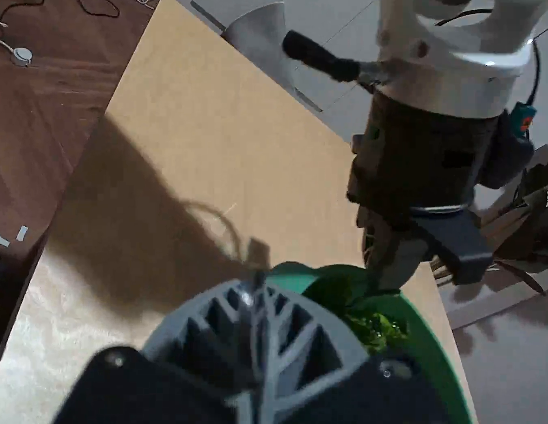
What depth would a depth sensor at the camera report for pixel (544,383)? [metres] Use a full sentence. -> The depth of pixel (544,383) is 1.38 metres.
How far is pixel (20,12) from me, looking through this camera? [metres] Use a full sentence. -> Judging by eye, pixel (20,12) is 1.25 metres from the camera.
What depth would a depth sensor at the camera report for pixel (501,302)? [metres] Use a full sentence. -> The estimated depth of pixel (501,302) from the camera is 1.56 metres.
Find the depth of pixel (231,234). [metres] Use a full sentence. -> The range from the camera to pixel (231,234) is 0.36 metres.
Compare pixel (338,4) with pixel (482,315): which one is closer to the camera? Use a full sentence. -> Of pixel (338,4) and pixel (482,315), the camera is closer to pixel (482,315).
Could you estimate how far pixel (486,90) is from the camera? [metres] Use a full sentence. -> Pixel (486,90) appears at a camera distance of 0.19 metres.
